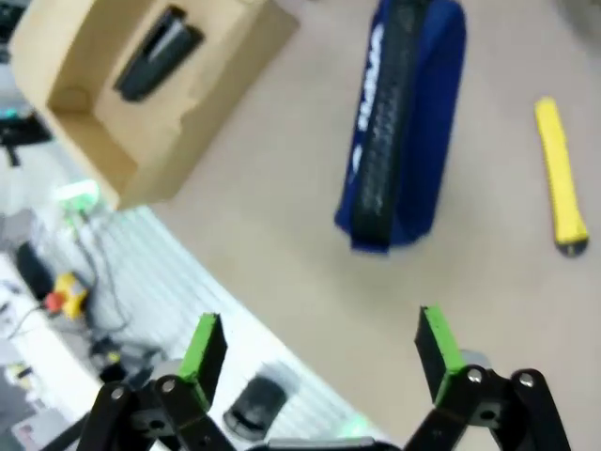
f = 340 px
Of pixel (175, 163) and pixel (420, 149), the one farther from the camera is pixel (175, 163).
Between pixel (208, 383) and pixel (73, 175), the lens is nearest to pixel (208, 383).
Measured from the camera, pixel (535, 158) is 251 millimeters away.
The nearer to the camera, of pixel (205, 303) and pixel (293, 46), is pixel (293, 46).
